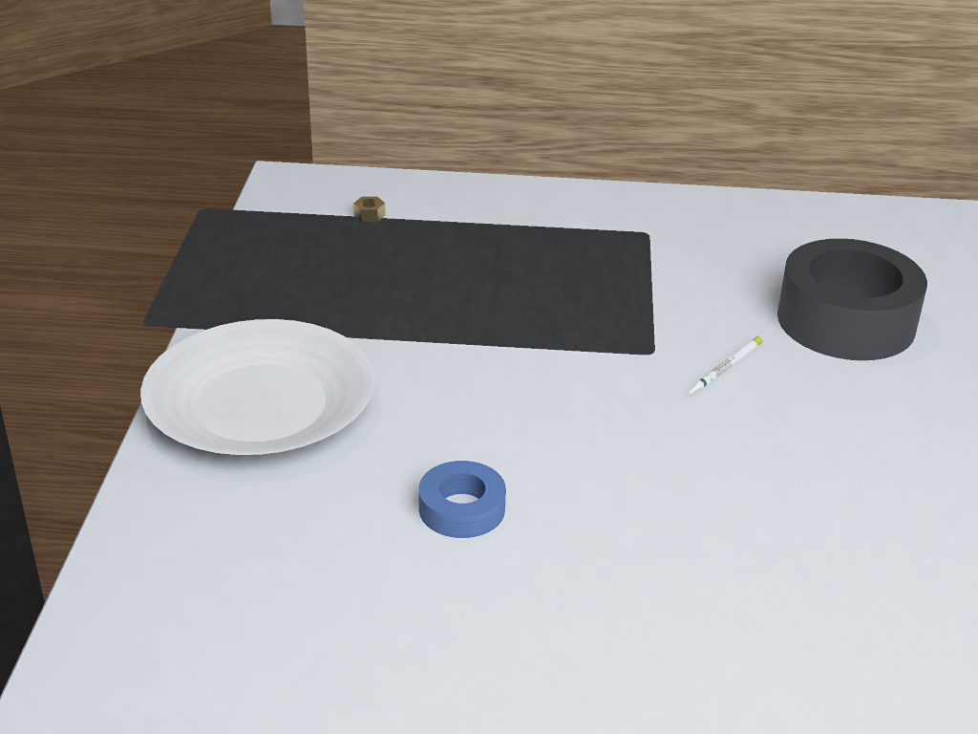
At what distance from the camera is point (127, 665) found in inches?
33.09

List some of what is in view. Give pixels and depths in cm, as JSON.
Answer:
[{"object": "nut", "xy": [369, 209], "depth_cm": 128.4}, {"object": "plate", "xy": [257, 387], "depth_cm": 107.0}]

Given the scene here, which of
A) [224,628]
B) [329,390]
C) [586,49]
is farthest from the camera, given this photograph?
[586,49]

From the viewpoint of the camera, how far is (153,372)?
1054 millimetres

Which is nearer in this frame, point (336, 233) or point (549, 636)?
point (549, 636)

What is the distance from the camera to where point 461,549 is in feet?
3.056

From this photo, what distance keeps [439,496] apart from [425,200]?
45.9 cm

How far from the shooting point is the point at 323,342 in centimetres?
109.9

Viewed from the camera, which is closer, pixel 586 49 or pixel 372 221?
pixel 372 221

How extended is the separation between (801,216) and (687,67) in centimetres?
39.1

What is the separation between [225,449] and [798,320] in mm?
475

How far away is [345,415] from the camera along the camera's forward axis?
102.2 cm

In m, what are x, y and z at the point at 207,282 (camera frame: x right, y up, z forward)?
(-0.243, 0.073, 1.200)

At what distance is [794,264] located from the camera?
115.3cm

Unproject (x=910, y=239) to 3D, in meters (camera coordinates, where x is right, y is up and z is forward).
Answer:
(0.392, 0.118, 1.289)

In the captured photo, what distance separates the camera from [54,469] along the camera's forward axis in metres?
2.291

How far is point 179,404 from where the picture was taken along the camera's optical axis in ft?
3.415

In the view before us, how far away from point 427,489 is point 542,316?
0.264 meters
